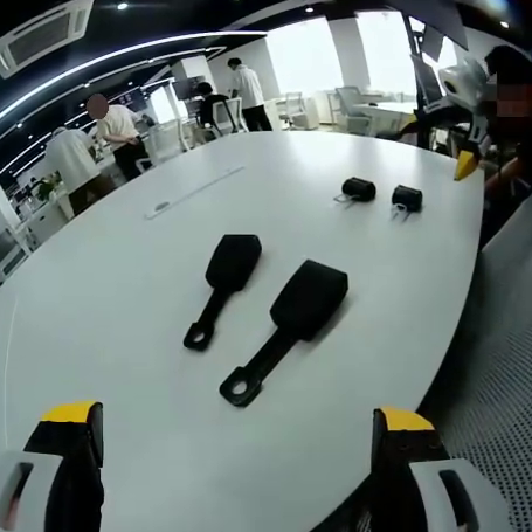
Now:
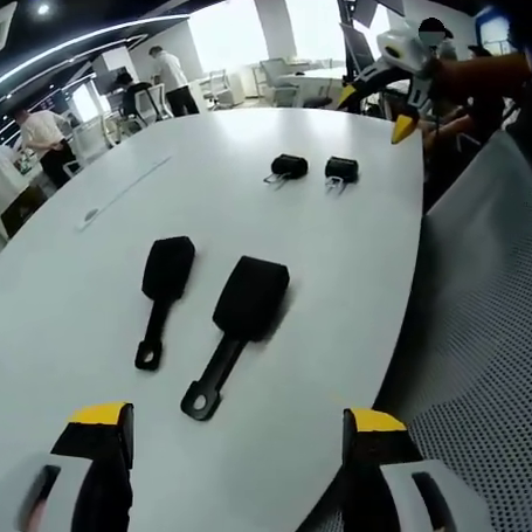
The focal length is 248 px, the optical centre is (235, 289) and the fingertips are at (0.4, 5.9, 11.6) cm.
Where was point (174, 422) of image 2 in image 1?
[212, 404]
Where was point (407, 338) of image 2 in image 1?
[451, 362]
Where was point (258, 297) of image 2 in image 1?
[317, 299]
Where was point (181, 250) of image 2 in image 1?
[249, 247]
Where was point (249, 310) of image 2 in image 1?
[306, 310]
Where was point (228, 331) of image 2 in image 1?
[282, 326]
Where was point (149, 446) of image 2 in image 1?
[178, 422]
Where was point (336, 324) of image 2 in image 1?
[386, 337]
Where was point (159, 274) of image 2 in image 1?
[224, 265]
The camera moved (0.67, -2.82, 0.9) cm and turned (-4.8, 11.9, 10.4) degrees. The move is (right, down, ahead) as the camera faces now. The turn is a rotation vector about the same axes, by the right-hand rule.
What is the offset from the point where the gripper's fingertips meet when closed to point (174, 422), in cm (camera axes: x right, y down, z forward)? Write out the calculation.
Match in image 1: (212, 404)
Lens distortion: too large to triangulate
Depth by eye ~ 19.4 cm
Right of the camera ~ -5.4 cm
Down from the camera ~ 11.9 cm
Offset = (right, down, depth) - fingertips = (-5.4, 11.9, 19.4) - (0.4, 5.9, 11.6) = (-5.8, 6.0, 7.8) cm
Between the fingers? no
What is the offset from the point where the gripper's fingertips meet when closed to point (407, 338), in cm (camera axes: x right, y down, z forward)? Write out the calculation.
Match in image 1: (451, 362)
Lens distortion: large, but it mostly cancels out here
Without the rotation = (451, 362) rotated by (4.8, -11.9, -10.4) degrees = (377, 302)
Disparity in y = 302 - 338 = -36 px
Pixels from centre = 302 - 289 = 13 px
Depth = (focal length * move down - pixels from centre * move ahead) / disparity = (248 * (-2.82) - 13 * 0.9) / (-36) = (-699.36 - 11.7) / (-36) = -711.06 / (-36) = 19.8 cm
Right of the camera ~ 16.9 cm
Down from the camera ~ 4.8 cm
Offset = (right, down, depth) - fingertips = (16.9, 4.8, 19.8) - (0.4, 5.9, 11.6) = (16.5, -1.1, 8.2) cm
Between the fingers? no
